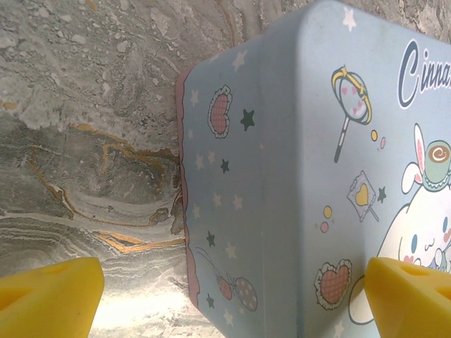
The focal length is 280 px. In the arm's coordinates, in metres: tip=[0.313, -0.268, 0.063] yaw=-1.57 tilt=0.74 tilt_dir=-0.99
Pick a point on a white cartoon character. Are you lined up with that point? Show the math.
White cartoon character: pixel (418, 234)
Going straight down, the gripper lands at: (232, 273)
Gap right in the picture ≈ 0.078 m
Gap up in the picture ≈ 0.005 m
Picture right, in the arm's axes = (cos(yaw), sin(yaw)) = (cos(-1.57), sin(-1.57)) = (0.001, -1.000)
Picture up, in the arm's axes = (-sin(yaw), cos(yaw)) = (1.000, 0.001)
Move = gap right · picture right + gap up · picture up = 0.078 · (0.001, -1.000) + 0.005 · (1.000, 0.001) = (0.005, -0.078) m
New position = tip + move = (0.313, -0.268) + (0.005, -0.078) = (0.318, -0.346) m
Distance to move = √(0.005² + (-0.078)²) = 0.078 m
Lined up (within 0.02 m)? 0.078 ≥ 0.02, so no
